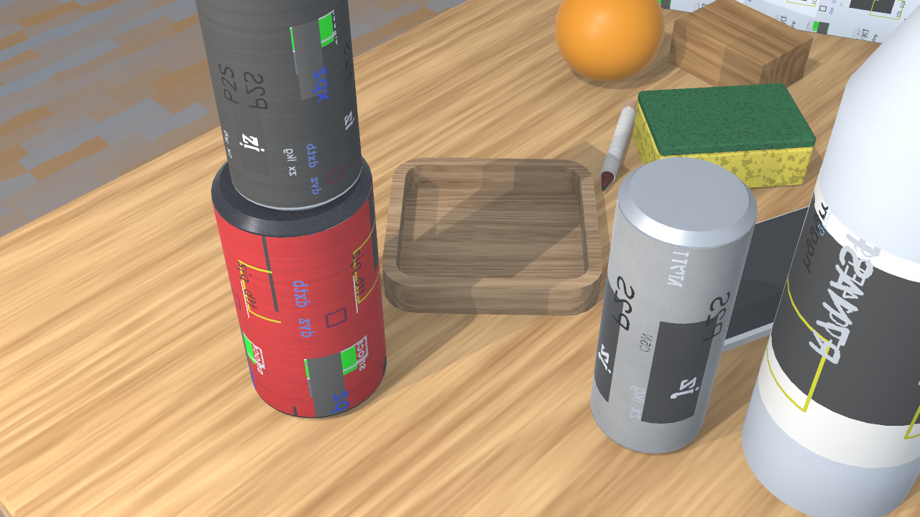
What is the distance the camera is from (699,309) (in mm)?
391

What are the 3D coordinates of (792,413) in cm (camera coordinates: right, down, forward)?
(13.5, 6.3, 40.8)

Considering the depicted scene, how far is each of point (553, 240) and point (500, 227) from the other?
3.1 cm

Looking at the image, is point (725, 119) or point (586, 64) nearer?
point (725, 119)

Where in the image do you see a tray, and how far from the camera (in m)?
[492,237], 0.563 m

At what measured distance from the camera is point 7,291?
1.759 ft

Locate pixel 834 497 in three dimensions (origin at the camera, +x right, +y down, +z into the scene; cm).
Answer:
(15.7, 10.0, 42.1)

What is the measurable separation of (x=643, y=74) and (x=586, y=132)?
8.2cm

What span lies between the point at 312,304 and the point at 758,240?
0.26m

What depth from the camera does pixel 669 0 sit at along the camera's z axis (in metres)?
0.75

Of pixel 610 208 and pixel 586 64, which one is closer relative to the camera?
pixel 610 208

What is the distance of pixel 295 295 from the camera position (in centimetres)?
41.3

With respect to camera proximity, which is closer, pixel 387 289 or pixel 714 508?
pixel 714 508

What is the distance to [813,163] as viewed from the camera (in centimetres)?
61.6

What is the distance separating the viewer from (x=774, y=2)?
724 millimetres

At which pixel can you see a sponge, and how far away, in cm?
(728, 131), 58.1 cm

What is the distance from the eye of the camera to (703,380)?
426 millimetres

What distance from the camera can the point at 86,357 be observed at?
0.50 m

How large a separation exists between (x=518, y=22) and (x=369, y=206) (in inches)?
14.56
